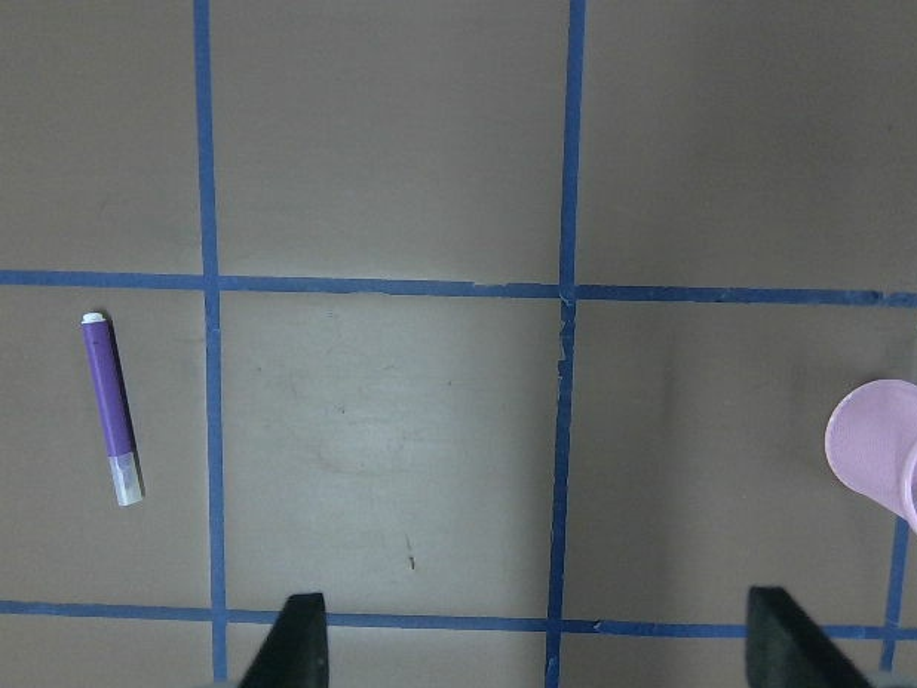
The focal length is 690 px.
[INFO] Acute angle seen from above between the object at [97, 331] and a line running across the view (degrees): 83 deg
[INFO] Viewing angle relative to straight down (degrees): 7 deg
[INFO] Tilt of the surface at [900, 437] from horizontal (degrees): 86 deg
